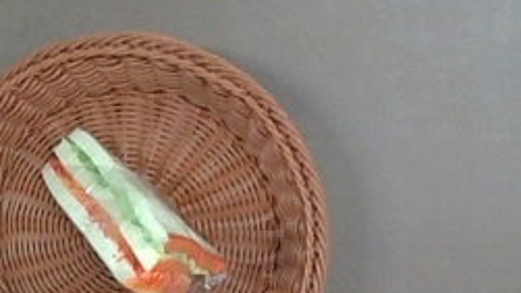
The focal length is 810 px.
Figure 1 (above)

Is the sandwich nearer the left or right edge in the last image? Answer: Left.
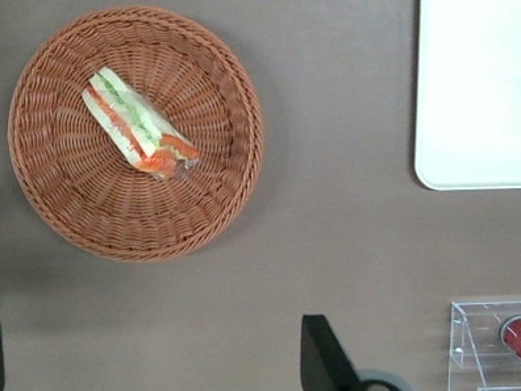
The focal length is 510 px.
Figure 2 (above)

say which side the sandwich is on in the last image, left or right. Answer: Left.
